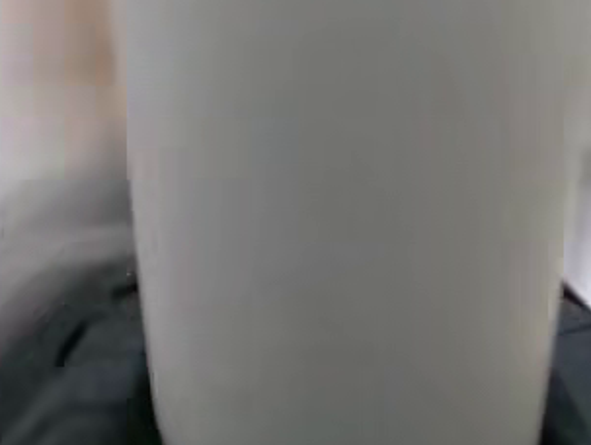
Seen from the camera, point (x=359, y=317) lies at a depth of 5 cm.
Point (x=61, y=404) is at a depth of 7 cm.
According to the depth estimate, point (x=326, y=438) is 6 cm from the camera.
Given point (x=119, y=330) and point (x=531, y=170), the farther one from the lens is point (x=119, y=330).
